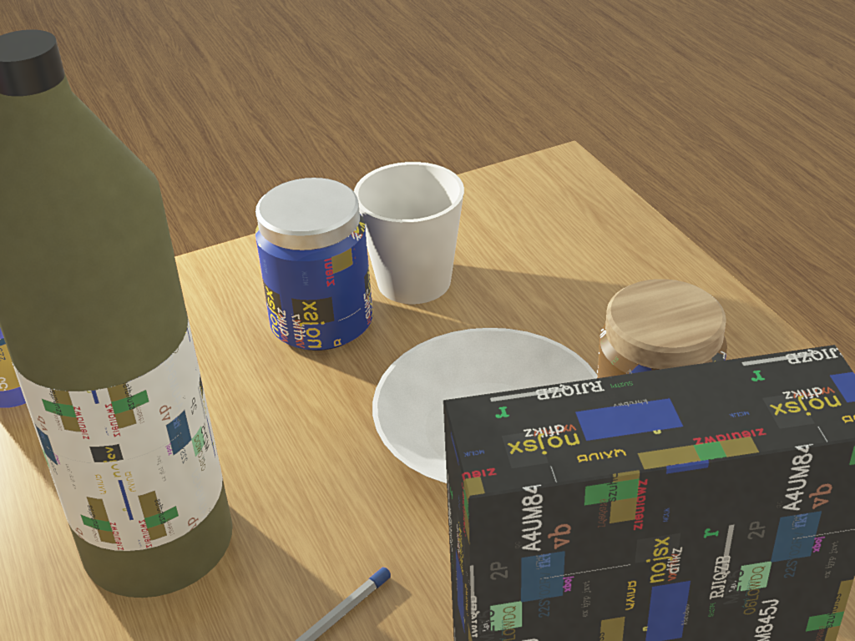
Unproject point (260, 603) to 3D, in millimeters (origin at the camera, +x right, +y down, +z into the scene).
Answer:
(-92, 155, 649)

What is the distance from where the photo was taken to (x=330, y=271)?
2.521 ft

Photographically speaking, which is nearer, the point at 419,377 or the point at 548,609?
the point at 548,609

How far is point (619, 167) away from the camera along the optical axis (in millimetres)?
2552

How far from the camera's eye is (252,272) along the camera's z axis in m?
0.89

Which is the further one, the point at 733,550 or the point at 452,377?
the point at 452,377

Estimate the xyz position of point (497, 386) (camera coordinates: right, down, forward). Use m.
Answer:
(0.046, 0.043, 0.772)

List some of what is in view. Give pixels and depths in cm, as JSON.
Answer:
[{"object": "cup", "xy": [412, 244], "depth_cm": 80.8}]

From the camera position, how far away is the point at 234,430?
2.482 ft

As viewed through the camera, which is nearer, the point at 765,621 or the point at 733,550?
the point at 733,550

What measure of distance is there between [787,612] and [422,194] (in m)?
0.45

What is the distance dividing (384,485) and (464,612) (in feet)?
0.73

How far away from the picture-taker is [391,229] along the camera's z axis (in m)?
0.80

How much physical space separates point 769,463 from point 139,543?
34.3 centimetres

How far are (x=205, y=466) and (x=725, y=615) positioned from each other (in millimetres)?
283

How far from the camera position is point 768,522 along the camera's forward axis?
46.5 cm

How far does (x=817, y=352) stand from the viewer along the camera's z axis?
1.579ft

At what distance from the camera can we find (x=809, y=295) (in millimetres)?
2180
